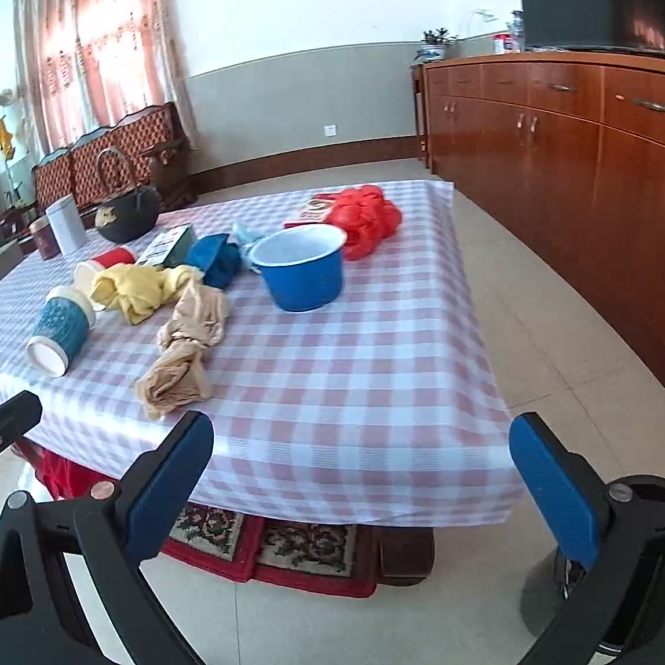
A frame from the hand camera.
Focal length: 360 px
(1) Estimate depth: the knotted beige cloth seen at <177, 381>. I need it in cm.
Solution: Estimated at 21.9 cm.
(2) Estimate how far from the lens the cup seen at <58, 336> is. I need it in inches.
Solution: 10.4 in, roughly.
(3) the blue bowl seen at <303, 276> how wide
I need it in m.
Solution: Looks like 0.071 m.
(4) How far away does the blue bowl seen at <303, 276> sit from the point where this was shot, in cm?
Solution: It's roughly 28.8 cm from the lens.
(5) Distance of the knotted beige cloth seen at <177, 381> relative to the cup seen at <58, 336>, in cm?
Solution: Straight line: 18.7 cm.
